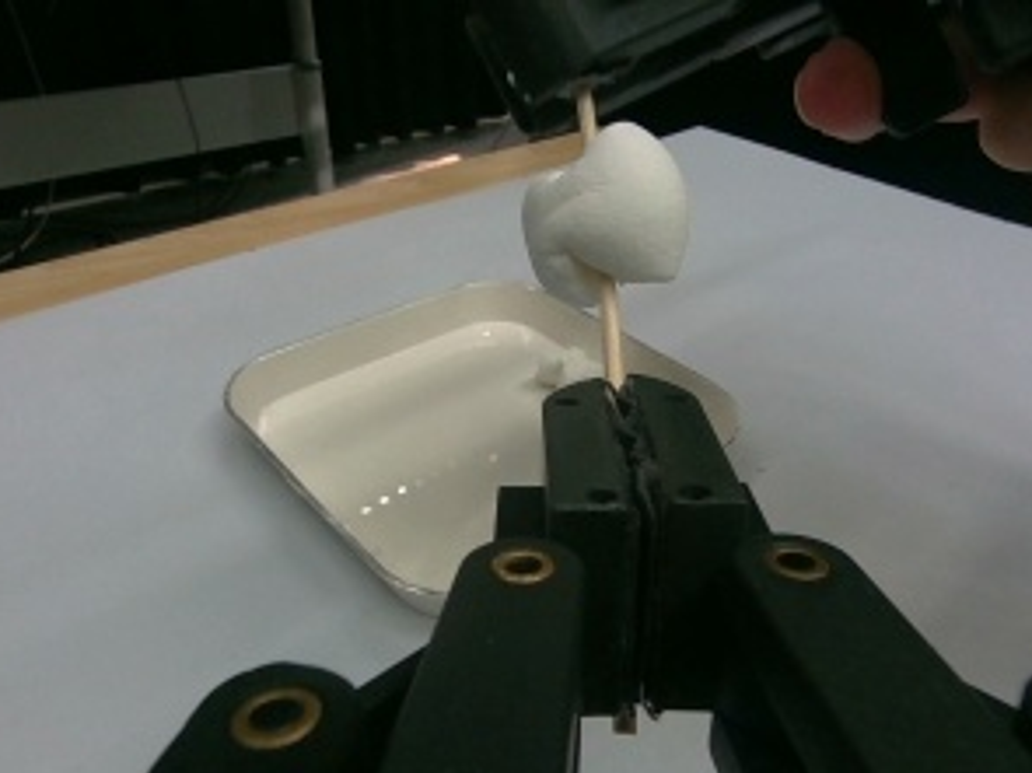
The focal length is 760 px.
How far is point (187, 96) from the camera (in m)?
1.621
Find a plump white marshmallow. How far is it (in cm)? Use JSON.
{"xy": [606, 218], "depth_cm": 11.9}
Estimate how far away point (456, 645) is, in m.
0.061
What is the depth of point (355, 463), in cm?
27.4
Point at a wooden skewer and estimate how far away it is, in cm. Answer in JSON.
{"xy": [585, 96], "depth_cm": 12.2}
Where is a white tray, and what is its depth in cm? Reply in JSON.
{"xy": [390, 410], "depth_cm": 30.0}
